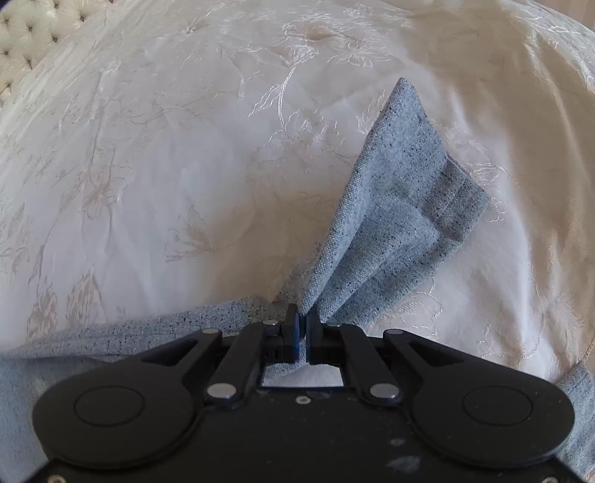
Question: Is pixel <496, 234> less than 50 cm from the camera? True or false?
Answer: True.

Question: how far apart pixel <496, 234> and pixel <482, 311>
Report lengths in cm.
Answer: Roughly 7.0 cm.

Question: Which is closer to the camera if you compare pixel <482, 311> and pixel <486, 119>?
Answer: Pixel <482, 311>.

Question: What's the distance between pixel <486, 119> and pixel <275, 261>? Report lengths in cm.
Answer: Roughly 26.8 cm.

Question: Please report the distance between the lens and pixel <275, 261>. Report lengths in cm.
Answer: Roughly 20.1 cm.

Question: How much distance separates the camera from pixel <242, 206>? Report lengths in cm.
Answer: Roughly 22.4 cm.

